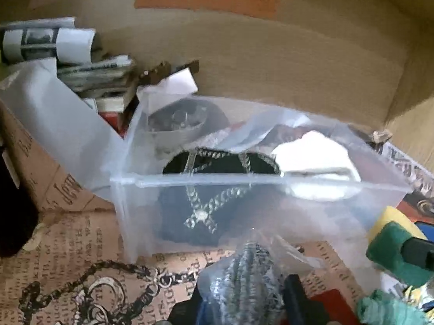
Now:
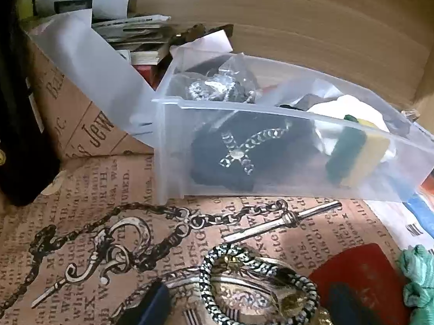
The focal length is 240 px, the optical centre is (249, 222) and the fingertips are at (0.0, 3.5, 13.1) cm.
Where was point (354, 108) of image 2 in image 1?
[320, 145]
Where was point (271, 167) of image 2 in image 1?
[235, 219]
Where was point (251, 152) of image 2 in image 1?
[215, 214]
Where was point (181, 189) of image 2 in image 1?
[149, 249]
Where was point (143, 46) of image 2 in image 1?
[108, 93]
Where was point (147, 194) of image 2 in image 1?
[119, 251]
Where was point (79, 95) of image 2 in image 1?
[47, 157]
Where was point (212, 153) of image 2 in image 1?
[177, 212]
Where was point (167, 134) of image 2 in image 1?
[129, 205]
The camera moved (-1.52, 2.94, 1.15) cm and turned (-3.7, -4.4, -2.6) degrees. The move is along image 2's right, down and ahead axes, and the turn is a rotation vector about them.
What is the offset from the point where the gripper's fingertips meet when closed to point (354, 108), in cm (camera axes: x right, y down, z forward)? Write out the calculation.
Match in image 1: (320, 145)
Lens distortion: too large to triangulate
Estimated depth ≈ 21.4 cm
Right of the camera ≈ 11.1 cm
Down from the camera ≈ -12.0 cm
Offset = (right, down, depth) − fingertips = (11.1, -12.0, 21.4) − (0.0, 3.5, 13.1) = (11.1, -15.5, 8.3) cm
Is that point where the fingertips would close? no
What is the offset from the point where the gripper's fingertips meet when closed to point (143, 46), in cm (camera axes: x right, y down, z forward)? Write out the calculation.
Match in image 1: (108, 93)
Lens distortion: too large to triangulate
Estimated depth ≈ 18.5 cm
Right of the camera ≈ -11.3 cm
Down from the camera ≈ -18.8 cm
Offset = (right, down, depth) − fingertips = (-11.3, -18.8, 18.5) − (0.0, 3.5, 13.1) = (-11.3, -22.3, 5.4) cm
Is that point where the fingertips would close? no
